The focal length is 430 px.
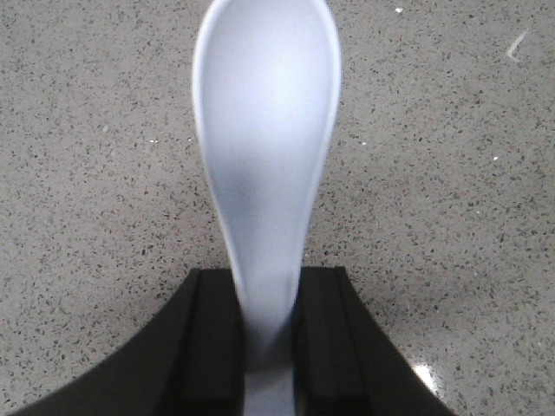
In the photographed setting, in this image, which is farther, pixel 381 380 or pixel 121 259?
pixel 121 259

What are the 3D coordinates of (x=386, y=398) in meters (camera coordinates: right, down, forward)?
(0.019, 0.033, 0.068)

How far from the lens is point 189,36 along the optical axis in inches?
12.39

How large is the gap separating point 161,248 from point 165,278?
19mm

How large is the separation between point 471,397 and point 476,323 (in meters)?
0.040

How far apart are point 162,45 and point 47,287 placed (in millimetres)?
183

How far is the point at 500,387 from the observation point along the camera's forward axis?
24.0 centimetres

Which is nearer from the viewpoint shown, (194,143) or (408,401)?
(408,401)

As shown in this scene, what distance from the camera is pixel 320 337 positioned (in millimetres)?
85

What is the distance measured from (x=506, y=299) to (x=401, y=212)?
76mm

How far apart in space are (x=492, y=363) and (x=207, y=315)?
218mm

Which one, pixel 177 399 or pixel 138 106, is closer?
pixel 177 399

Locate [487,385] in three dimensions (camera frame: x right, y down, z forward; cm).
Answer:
(12.3, 10.8, 24.1)

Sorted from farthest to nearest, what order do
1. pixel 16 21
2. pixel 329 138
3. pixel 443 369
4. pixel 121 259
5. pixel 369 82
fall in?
pixel 16 21 > pixel 369 82 > pixel 121 259 > pixel 443 369 > pixel 329 138

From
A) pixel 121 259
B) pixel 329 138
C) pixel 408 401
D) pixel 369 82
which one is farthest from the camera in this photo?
pixel 369 82

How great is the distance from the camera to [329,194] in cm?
27.6

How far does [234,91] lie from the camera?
0.357 ft

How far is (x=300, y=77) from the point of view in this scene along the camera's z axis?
4.18 inches

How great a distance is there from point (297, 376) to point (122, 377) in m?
0.038

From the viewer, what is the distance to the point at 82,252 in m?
0.275

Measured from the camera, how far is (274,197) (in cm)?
11.1

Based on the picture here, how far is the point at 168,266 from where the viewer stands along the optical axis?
0.883 feet

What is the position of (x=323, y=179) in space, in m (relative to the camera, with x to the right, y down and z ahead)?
(0.037, -0.007, 0.281)
